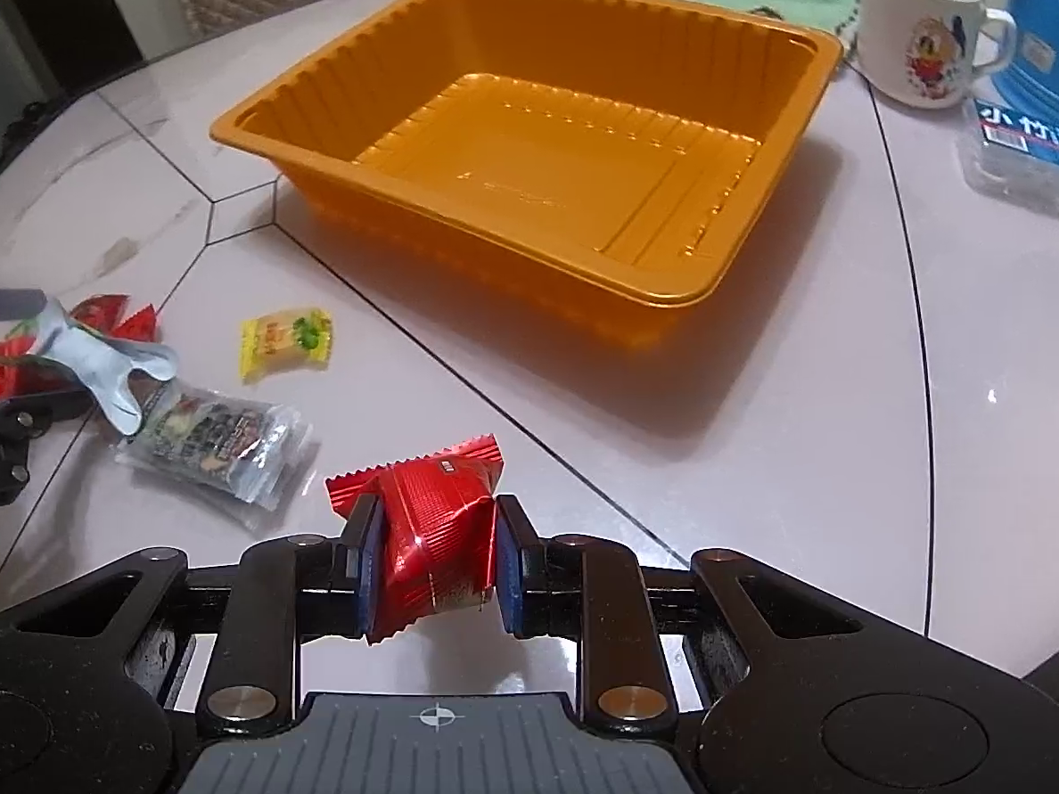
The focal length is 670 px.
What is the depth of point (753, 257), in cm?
27.9
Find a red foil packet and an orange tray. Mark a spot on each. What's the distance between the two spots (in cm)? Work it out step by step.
Red foil packet: pixel (439, 544), depth ≈ 12.0 cm
Orange tray: pixel (588, 151), depth ≈ 34.8 cm
Difference across the image ≈ 16.7 cm
Depth difference = 34.8 - 12.0 = 22.8 cm
Total distance = √(difference across the image² + depth difference²) = √(16.7² + 22.8²) = 28.3 cm
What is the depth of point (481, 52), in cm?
41.8
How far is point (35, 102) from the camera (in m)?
2.613
